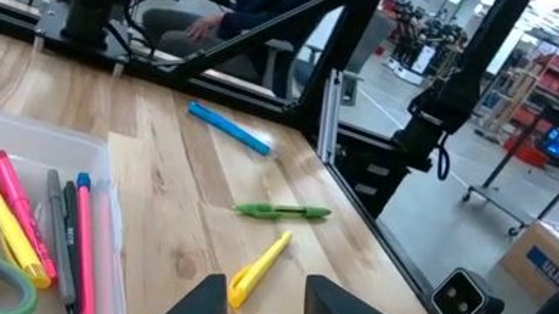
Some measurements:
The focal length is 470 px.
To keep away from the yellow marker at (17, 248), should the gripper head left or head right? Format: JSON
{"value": "right"}

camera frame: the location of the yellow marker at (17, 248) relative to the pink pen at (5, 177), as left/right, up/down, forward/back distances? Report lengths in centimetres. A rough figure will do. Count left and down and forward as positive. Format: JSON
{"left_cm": -3, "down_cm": 5, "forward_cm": -5}

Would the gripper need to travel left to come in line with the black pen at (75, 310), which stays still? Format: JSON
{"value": true}

